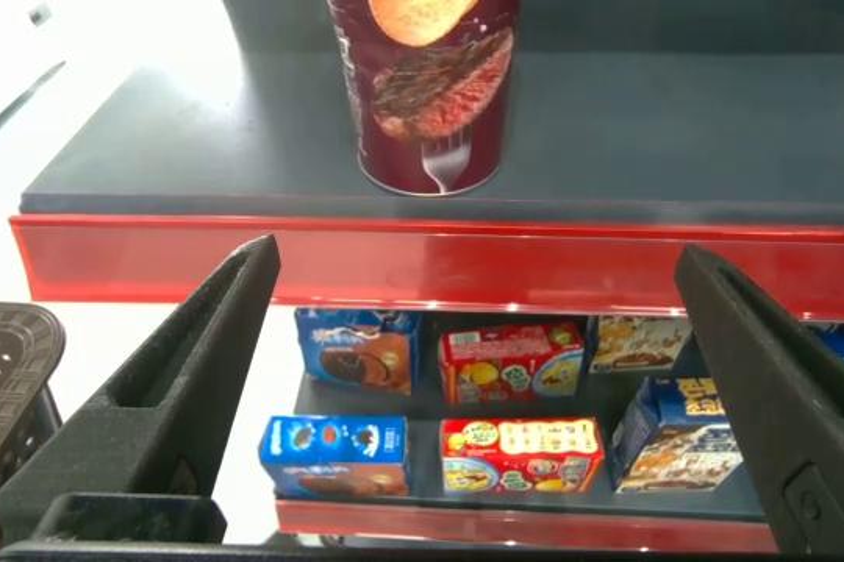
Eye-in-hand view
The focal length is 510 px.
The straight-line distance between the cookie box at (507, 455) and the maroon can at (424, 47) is 34.9 cm.
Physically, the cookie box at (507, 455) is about 13.2 cm in length.
